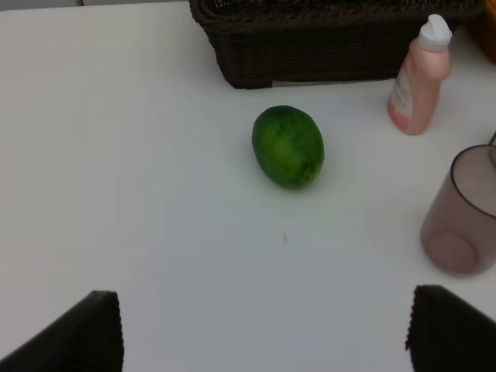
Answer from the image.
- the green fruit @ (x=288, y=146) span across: 6.7 cm
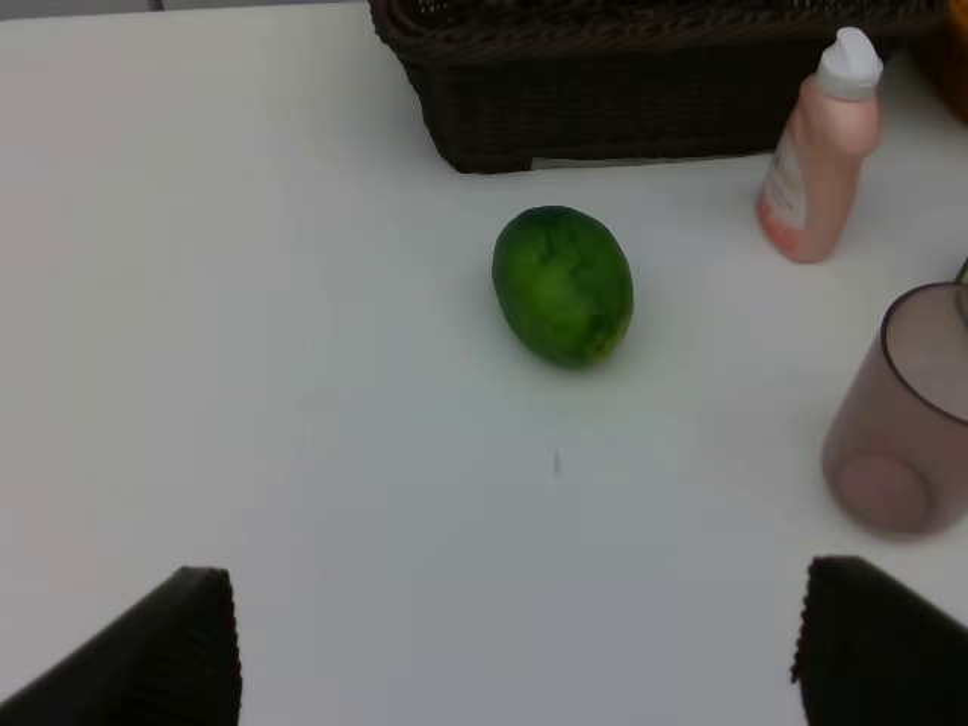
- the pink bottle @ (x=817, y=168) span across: 4.1 cm
